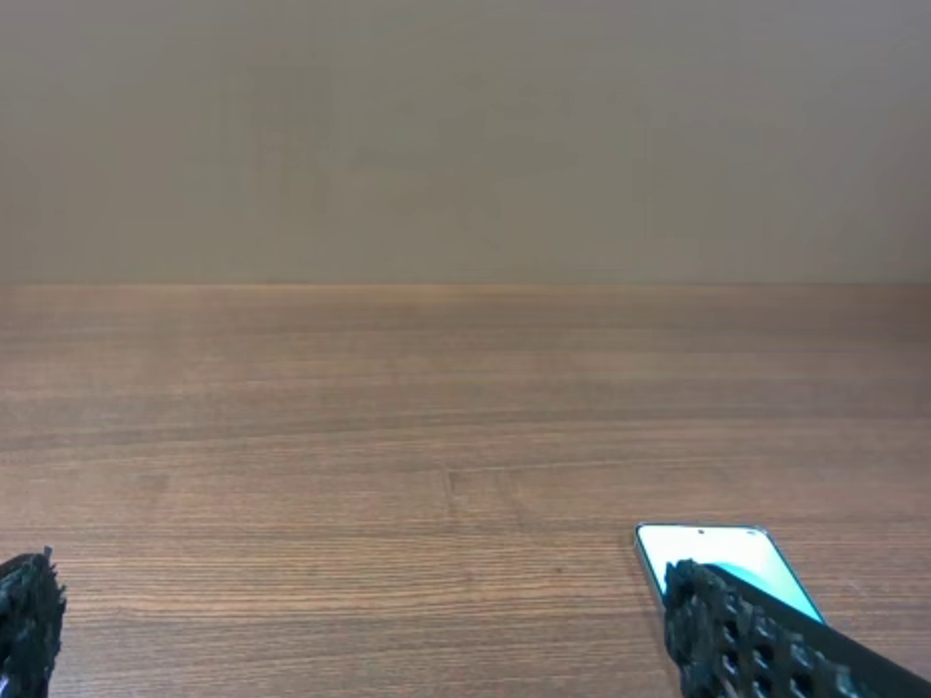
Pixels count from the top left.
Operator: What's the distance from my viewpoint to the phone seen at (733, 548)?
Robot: Around 33.0 cm.
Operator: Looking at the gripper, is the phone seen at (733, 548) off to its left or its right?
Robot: Right, as far as I can tell.
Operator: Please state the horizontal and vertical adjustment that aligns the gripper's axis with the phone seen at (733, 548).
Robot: Shift 18.2 cm to the right and 15.8 cm down.
